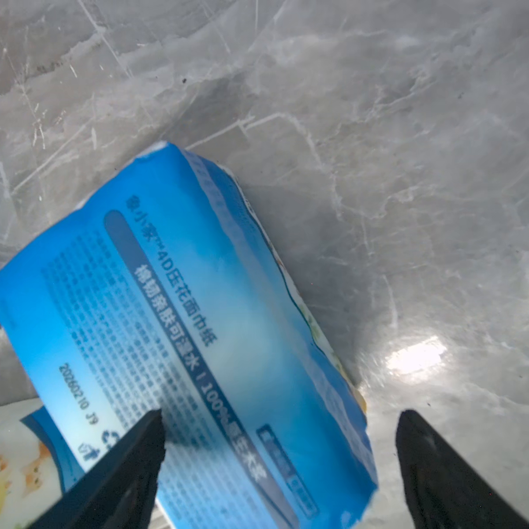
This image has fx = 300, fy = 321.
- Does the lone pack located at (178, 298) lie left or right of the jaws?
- It's left for the lone pack located at (178, 298).
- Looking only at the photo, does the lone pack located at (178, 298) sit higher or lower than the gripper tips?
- The lone pack located at (178, 298) is higher in the photo.
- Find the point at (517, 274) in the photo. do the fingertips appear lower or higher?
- The fingertips are lower in the photo.
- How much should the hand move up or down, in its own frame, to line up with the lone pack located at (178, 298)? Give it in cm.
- You'd move 3.5 cm up.
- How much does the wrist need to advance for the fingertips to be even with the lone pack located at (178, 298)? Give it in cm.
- About 1.7 cm, forward only.
